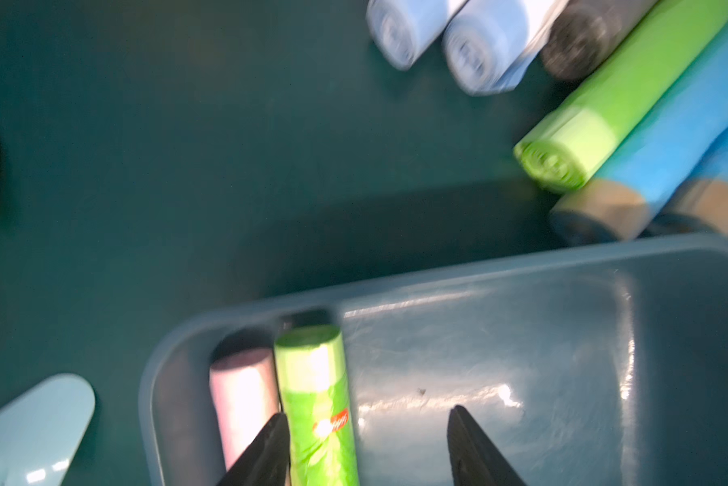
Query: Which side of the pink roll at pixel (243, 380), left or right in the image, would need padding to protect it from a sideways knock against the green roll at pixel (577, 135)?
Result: right
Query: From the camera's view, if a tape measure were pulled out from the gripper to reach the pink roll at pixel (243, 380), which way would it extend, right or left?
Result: left
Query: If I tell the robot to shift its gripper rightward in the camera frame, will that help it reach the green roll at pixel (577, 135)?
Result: yes
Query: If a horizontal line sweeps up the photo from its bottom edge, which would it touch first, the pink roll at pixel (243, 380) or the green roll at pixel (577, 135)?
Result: the pink roll
